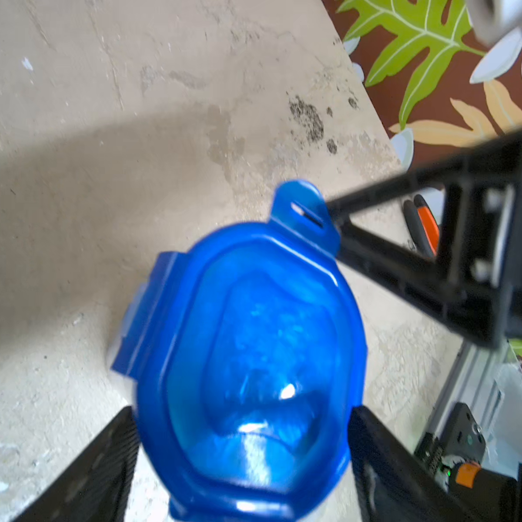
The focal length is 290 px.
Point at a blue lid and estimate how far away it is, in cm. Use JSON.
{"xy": [235, 457], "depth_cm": 8.5}
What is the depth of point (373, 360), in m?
0.332
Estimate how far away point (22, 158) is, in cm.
19.5
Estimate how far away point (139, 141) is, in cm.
24.0
